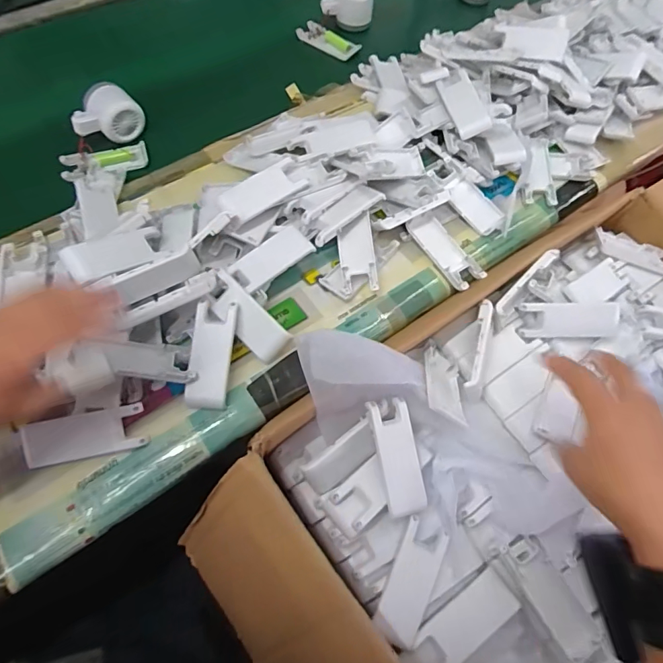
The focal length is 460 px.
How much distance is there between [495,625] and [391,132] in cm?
54.1

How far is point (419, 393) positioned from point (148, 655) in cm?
40.7

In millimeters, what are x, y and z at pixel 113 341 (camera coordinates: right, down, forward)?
(-203, 9, 433)

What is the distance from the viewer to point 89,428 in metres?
0.409

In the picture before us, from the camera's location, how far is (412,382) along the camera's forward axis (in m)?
0.419

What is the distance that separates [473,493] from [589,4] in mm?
735

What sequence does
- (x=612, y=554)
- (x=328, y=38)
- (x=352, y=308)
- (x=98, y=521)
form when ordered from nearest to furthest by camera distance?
(x=612, y=554), (x=98, y=521), (x=352, y=308), (x=328, y=38)

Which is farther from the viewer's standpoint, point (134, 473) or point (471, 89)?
point (471, 89)

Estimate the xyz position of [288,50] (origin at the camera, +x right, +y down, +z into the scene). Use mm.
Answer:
(-71, -466, 769)

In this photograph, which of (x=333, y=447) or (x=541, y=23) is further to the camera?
(x=541, y=23)

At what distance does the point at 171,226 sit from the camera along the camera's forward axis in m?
0.525

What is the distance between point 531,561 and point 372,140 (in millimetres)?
469

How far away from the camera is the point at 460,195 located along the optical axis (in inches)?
22.15

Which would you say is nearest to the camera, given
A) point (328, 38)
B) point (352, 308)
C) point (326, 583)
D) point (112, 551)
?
point (326, 583)

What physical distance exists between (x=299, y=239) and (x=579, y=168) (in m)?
0.398

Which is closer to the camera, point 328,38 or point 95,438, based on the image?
point 95,438

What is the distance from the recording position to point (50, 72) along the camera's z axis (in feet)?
2.401

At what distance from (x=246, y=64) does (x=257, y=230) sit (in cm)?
39.6

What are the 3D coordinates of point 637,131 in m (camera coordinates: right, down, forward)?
(0.448, -0.294, 0.681)

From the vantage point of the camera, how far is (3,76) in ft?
2.333

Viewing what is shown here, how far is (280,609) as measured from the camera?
15.39 inches

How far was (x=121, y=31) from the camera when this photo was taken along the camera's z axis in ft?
2.554

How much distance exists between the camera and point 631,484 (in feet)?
0.875
